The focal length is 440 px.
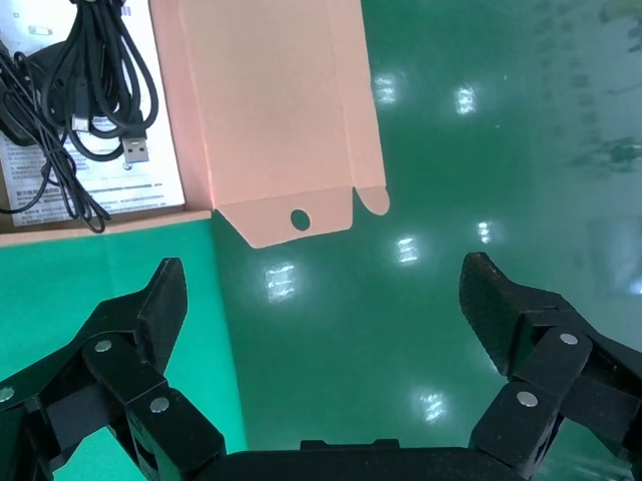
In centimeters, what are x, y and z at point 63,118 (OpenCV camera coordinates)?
(-21.8, -10.4, 35.7)

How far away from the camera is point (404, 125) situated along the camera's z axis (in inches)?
27.33

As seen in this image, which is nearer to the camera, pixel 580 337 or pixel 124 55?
pixel 580 337

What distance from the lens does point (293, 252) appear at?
1.741ft

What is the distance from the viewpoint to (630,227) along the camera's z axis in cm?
131.7

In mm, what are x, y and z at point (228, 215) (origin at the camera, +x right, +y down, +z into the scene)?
(-88, -23, 409)

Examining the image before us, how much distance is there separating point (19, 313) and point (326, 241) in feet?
1.14

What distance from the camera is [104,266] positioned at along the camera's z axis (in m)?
0.38

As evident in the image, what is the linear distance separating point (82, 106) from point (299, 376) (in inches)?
14.49

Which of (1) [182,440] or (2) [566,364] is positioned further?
(2) [566,364]

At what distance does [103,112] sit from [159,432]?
14.59 inches

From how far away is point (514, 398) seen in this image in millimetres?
82

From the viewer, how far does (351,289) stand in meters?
0.60

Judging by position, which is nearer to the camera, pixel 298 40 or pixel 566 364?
pixel 566 364

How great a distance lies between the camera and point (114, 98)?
377 mm

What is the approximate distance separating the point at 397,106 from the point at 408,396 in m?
0.44

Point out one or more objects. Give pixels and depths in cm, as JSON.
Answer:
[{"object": "box", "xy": [268, 111], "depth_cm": 43.2}]

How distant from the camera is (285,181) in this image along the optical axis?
44.5cm
